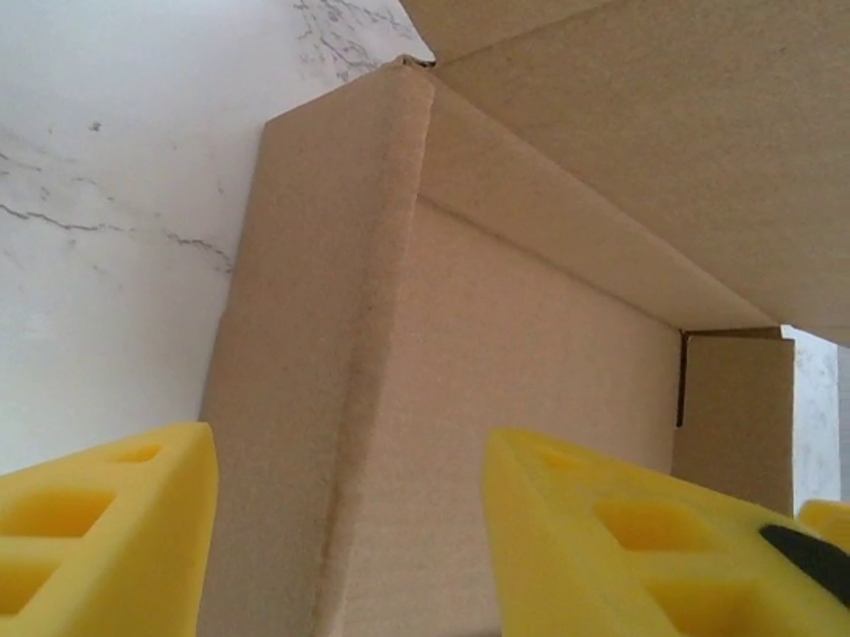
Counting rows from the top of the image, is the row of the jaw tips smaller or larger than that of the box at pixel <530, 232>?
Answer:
The row number is larger for the jaw tips.
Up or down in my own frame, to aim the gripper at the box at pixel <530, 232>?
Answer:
Shift down.
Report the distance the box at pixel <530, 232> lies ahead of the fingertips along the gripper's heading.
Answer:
Around 12.2 cm to go.
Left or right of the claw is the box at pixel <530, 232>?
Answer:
I'd say right.
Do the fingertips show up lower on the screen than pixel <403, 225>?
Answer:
Yes.
